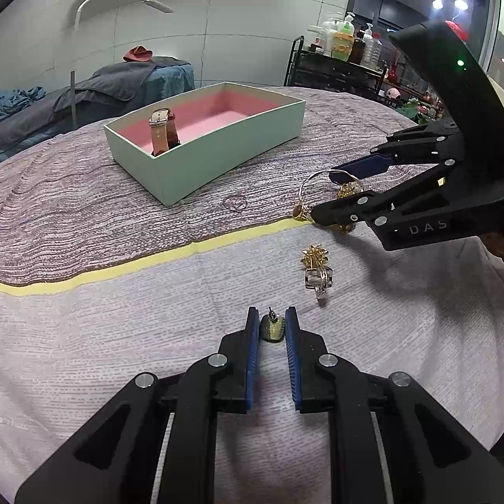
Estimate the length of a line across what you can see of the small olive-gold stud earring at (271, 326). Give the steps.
Actual span ≈ 1.7 cm
Edge pixels: (271, 342), (273, 310)
Apparent span = √((273 − 271)² + (342 − 310)²) = 32 px
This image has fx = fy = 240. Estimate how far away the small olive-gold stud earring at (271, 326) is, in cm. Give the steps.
Depth = focal length × actual span / apparent span = 240 × 1.7 / 32 = 12.8 cm
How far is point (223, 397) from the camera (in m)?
0.064
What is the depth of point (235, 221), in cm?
18.0
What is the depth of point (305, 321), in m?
0.129
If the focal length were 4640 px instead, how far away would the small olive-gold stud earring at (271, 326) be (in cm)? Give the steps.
Depth = focal length × actual span / apparent span = 4640 × 1.7 / 32 = 246.5 cm
